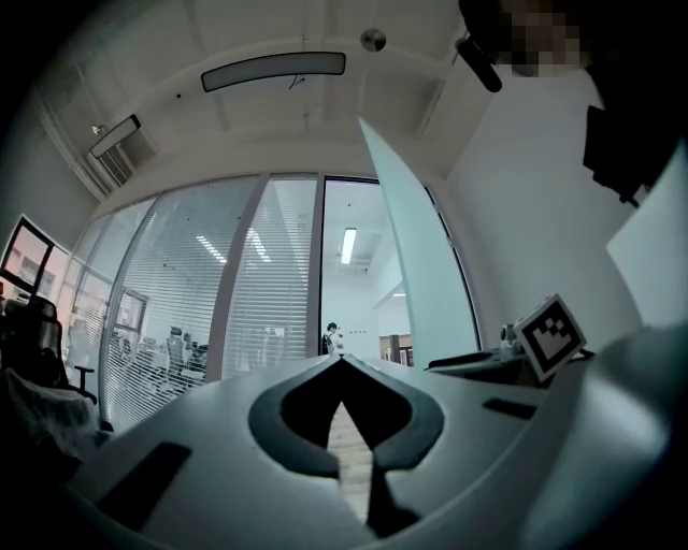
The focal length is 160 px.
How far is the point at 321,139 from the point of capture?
1414 mm

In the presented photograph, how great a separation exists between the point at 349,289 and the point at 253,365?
3.41m

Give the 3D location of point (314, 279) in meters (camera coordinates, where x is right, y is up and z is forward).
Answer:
(-0.147, -0.023, 0.783)

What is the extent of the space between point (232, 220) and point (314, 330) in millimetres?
851

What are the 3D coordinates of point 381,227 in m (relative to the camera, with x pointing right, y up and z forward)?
(0.812, 1.066, 3.463)

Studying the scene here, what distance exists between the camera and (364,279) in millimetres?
4141

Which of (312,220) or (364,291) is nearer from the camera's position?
(312,220)

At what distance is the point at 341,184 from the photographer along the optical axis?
3.807ft

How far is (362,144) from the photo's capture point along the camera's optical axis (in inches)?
56.31

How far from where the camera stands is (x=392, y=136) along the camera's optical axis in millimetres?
1658

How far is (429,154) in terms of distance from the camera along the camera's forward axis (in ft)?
5.16

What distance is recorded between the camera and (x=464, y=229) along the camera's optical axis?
1048 mm

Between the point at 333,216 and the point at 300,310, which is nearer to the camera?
the point at 300,310

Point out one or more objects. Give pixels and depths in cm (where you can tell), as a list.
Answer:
- door [419, 269]
- doorway [349, 279]: 408.5 cm

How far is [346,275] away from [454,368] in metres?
3.98

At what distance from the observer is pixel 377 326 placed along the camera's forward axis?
11.957 ft

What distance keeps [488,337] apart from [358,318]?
3076 mm

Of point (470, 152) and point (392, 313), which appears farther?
point (392, 313)
